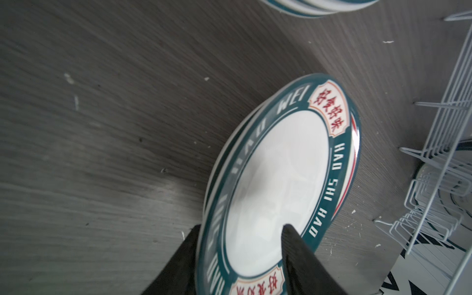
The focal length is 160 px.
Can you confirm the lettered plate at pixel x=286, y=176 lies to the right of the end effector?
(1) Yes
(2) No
1
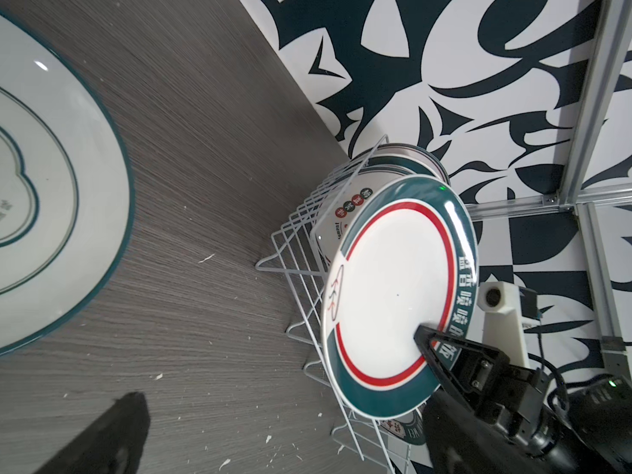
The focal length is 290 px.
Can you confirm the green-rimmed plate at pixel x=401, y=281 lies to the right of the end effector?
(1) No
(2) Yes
2
